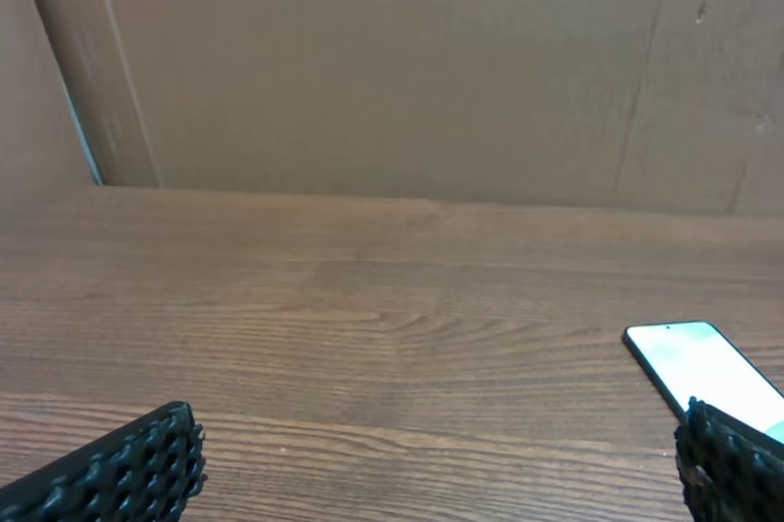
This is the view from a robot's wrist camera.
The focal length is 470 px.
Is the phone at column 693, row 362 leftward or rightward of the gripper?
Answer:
right
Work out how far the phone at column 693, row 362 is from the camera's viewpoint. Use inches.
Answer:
around 13.5 inches
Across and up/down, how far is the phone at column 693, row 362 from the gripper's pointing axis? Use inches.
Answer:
7.6 inches to the right and 5.7 inches down
